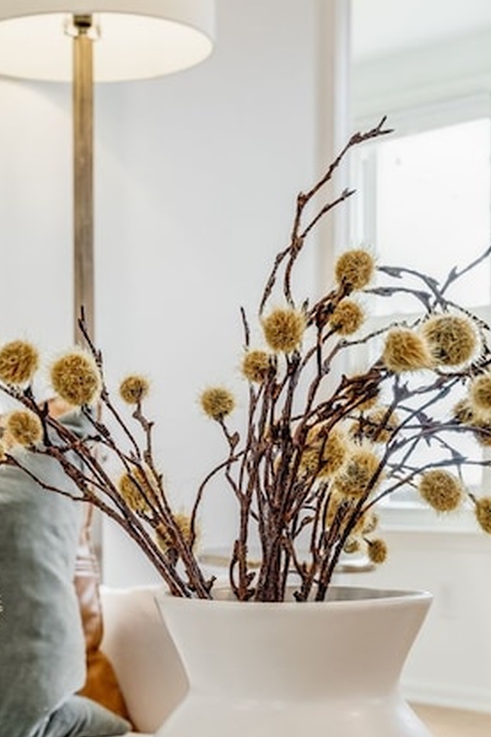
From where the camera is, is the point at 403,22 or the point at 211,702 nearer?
the point at 211,702

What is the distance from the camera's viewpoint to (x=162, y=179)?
2963mm

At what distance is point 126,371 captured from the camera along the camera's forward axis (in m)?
2.87

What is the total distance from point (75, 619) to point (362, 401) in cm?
114

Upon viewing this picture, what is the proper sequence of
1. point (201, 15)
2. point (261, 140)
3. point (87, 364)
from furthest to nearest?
point (261, 140), point (201, 15), point (87, 364)

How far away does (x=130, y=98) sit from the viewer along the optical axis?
2.92 metres

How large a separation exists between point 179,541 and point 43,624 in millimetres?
999

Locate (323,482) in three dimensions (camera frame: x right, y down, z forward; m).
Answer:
(0.04, 0.06, 0.86)

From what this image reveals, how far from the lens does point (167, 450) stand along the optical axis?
9.56 ft

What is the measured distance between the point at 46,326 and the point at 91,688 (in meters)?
0.87

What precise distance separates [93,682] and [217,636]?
128cm

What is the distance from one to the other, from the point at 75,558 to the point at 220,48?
1377 mm

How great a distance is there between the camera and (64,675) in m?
1.83

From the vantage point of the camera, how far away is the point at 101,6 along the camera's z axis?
7.68ft

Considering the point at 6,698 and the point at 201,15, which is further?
the point at 201,15

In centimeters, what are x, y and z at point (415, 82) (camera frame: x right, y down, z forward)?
(63, -106, 582)

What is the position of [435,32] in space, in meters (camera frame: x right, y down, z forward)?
(0.67, -1.19, 5.61)

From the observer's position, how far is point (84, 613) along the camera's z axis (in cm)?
208

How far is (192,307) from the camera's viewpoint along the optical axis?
119 inches

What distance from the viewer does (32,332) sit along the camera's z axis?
8.90 ft

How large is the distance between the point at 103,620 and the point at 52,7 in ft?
3.00

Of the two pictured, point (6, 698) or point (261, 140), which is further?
point (261, 140)

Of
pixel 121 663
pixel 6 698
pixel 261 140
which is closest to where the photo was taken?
pixel 6 698
